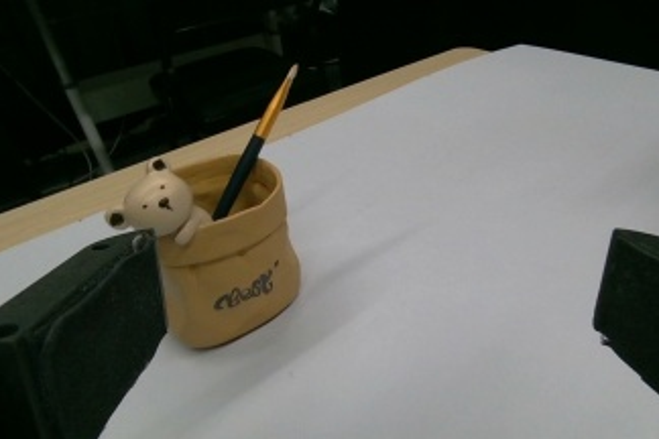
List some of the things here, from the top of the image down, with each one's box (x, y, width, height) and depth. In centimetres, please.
- black and orange pen: [212, 65, 85, 157]; 23.6 cm
- tan bear pen holder: [159, 154, 142, 194]; 21.9 cm

